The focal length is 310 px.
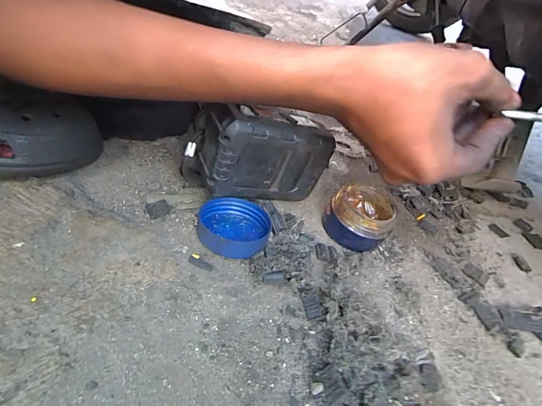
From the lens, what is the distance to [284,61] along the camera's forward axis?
187 millimetres

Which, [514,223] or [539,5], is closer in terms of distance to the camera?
[539,5]

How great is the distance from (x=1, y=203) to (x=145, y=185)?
11.6 centimetres

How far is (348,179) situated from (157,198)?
226 millimetres

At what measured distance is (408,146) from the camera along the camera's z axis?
200 mm

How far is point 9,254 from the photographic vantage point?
0.196m

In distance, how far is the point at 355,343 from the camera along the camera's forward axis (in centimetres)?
22.5

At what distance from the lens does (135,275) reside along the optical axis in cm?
21.2

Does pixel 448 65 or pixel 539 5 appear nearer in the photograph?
pixel 448 65

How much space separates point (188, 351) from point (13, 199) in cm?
18.3

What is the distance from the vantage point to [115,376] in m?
0.167

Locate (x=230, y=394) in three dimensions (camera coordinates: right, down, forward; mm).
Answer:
(-24, 110, 179)

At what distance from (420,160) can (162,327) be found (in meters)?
0.191

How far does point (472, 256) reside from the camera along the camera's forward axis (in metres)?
0.336

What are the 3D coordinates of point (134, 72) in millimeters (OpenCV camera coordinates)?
(-86, -82, 191)

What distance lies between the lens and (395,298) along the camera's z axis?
281 millimetres

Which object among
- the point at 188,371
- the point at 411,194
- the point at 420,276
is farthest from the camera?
the point at 411,194

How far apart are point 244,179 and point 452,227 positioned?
9.70 inches

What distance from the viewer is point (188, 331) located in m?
0.198

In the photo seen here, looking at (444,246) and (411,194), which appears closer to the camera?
(444,246)

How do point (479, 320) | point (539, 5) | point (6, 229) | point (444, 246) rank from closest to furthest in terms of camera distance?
point (6, 229) < point (539, 5) < point (479, 320) < point (444, 246)

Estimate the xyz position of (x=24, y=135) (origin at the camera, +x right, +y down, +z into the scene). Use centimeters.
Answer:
(-19.4, -5.3, 23.0)

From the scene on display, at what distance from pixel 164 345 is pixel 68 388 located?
5.2 cm
